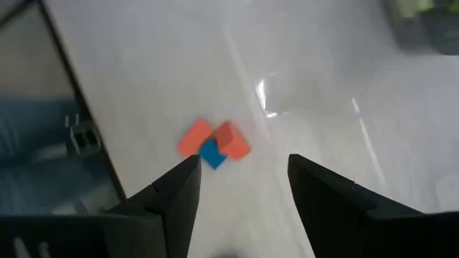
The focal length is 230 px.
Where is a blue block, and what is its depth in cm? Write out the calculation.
Location: (214, 143)
Opposite edges: (203, 144), (222, 162)
Size in pixels = sqrt((222 - 203)^2 + (162 - 144)^2) = 26 px
Actual size: about 4.0 cm
Depth = focal length * actual size / size in pixels = 230 * 4.0 / 26 = 35.4 cm
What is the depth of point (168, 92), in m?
0.37
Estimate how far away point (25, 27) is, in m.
0.44
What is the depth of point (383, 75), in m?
0.28
